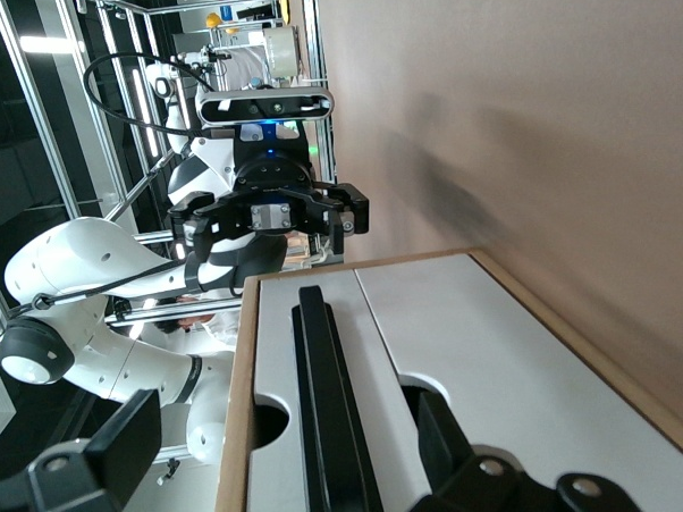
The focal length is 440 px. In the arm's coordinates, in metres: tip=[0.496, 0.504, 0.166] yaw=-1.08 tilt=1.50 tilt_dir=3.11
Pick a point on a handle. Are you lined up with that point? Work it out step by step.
Handle: pixel (320, 422)
Where the gripper would land if lowered straight down: right of the image
Offset right in the image ≈ 0.009 m, after correcting for the viewing angle (in raw pixels, the point is left of the landing spot)
Offset up in the image ≈ -0.026 m
Image right, in the arm's axes = (cos(yaw), sin(yaw)) = (cos(-1.08), sin(-1.08)) = (0.471, -0.882)
Image up, in the arm's axes = (-sin(yaw), cos(yaw)) = (0.882, 0.471)
Move = offset right * image right + offset up * image up = 0.009 * (0.471, -0.882) + (-0.026) * (0.882, 0.471) = (-0.019, -0.020) m
Goal = tip + move = (0.496, 0.504) + (-0.019, -0.020) = (0.477, 0.484) m
Distance to move = sqrt((-0.019)^2 + (-0.020)^2) = 0.028 m
Lined up (within 0.02 m)? 0.028 >= 0.02, so no
